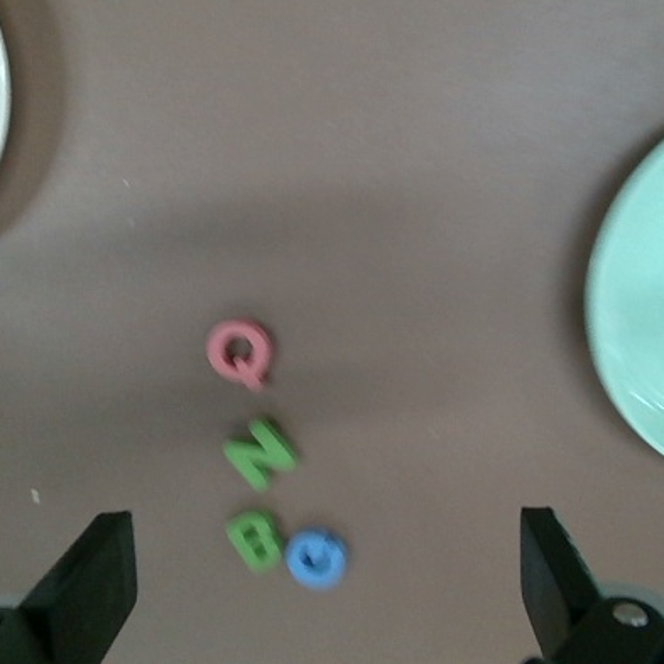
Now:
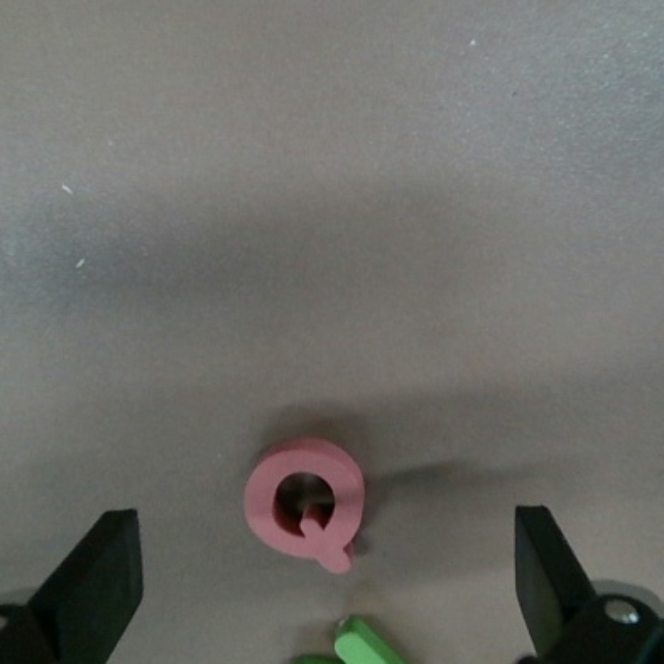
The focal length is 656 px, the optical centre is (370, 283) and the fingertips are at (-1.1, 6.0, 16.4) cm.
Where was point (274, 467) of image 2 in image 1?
[222, 329]
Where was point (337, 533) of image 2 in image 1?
[255, 370]
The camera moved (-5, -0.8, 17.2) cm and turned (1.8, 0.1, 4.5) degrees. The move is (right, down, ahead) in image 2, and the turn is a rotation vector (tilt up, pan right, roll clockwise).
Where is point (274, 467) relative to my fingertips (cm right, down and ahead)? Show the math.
In image 1: (222, 329)
Lens distortion: small
Corrected for the turn = (222, 329) rotated by (-1.8, -0.1, -4.5) degrees = (225, 361)
Shift in y = 361 - 467 = -106 px
Pixels from centre = 361 - 283 = 78 px
Depth = (focal length * move down - pixels from centre * move ahead) / shift = (656 * (-0.8) - 78 * 17.2) / (-106) = (-524.8 - 1341.6) / (-106) = -1866.4 / (-106) = 17.6 cm
Right of the camera = (x - centre x) * depth / focal length = (274 - 370) * 17.6 / 656 = -2.6 cm
Down from the camera = (y - centre y) * depth / focal length = (467 - 283) * 17.6 / 656 = 4.9 cm
Offset = (right, down, depth) - fingertips = (-2.6, 4.9, 17.6) - (-1.1, 6.0, 16.4) = (-1.5, -1.1, 1.2) cm
Between the fingers? maybe
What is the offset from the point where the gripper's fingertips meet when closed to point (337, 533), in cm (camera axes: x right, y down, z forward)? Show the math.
In image 1: (255, 370)
Lens distortion: small
Corrected for the turn = (255, 370) rotated by (-1.8, -0.1, -4.5) degrees = (261, 400)
Shift in y = 400 - 533 = -133 px
Pixels from centre = 400 - 283 = 117 px
Depth = (focal length * move down - pixels from centre * move ahead) / shift = (656 * (-0.8) - 117 * 17.2) / (-133) = (-524.8 - 2012.4) / (-133) = -2537.2 / (-133) = 19.1 cm
Right of the camera = (x - centre x) * depth / focal length = (337 - 370) * 19.1 / 656 = -1.0 cm
Down from the camera = (y - centre y) * depth / focal length = (533 - 283) * 19.1 / 656 = 7.3 cm
Offset = (right, down, depth) - fingertips = (-1.0, 7.3, 19.1) - (-1.1, 6.0, 16.4) = (0.1, 1.3, 2.7) cm
Between the fingers? no
